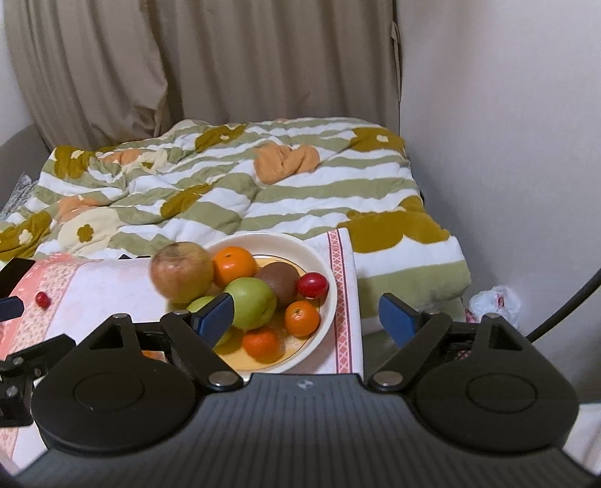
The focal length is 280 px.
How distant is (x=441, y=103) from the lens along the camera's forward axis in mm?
792

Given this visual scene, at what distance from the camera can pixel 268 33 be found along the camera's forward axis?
1.046 metres

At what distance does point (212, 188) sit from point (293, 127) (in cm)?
55.0

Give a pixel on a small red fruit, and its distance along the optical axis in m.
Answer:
[312, 285], 0.294 m

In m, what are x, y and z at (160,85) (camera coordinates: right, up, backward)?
(-0.680, 0.686, -1.065)

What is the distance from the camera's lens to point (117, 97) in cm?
109.8

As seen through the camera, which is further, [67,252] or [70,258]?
[67,252]

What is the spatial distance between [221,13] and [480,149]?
3.996 ft

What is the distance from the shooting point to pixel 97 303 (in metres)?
0.331

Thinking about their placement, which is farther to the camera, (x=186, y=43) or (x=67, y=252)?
(x=186, y=43)

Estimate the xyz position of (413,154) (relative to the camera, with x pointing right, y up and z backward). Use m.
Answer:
(0.473, 0.334, -1.128)

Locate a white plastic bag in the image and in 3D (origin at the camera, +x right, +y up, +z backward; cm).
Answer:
(492, 304), at (45.6, -17.8, -55.5)

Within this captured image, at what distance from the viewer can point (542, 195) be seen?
420mm

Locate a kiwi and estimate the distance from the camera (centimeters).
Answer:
(282, 277), 30.1 centimeters

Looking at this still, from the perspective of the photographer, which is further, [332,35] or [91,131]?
[91,131]

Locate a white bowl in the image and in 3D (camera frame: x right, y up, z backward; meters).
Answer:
(327, 270), at (0.025, -0.045, -0.317)

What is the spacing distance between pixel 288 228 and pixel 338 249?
26.7 centimetres

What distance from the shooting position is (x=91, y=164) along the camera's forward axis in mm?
927

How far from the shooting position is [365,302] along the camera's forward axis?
474 millimetres

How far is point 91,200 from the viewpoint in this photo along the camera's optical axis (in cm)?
84.5

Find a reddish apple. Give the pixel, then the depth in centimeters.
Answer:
(182,272), 26.1 centimeters

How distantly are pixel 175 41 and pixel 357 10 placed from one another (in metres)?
0.868
